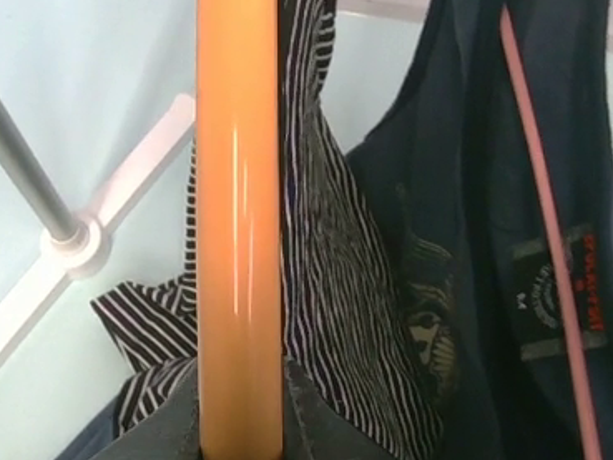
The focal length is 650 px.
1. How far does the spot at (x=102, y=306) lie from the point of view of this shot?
536 millimetres
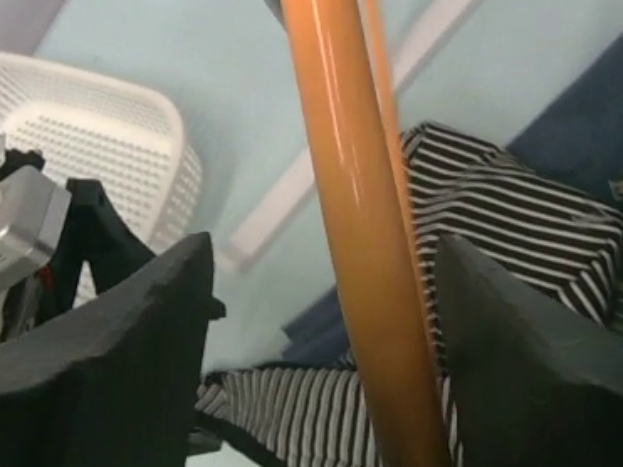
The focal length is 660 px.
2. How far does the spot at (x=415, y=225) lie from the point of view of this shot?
496 millimetres
